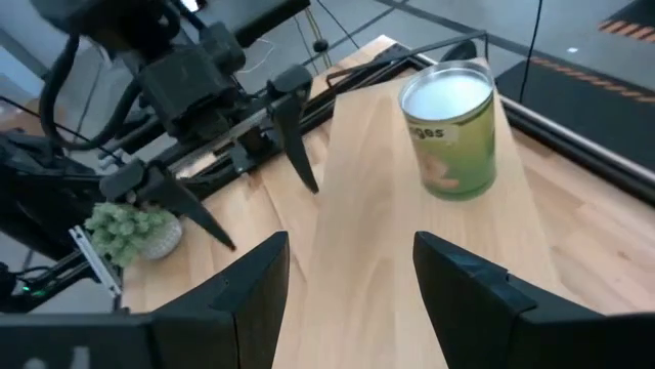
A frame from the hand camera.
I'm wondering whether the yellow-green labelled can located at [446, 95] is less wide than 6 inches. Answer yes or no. Yes.
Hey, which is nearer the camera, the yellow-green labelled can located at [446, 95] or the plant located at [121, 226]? I'd say the yellow-green labelled can.
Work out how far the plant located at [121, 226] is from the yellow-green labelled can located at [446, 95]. Straight line: 0.538 meters.
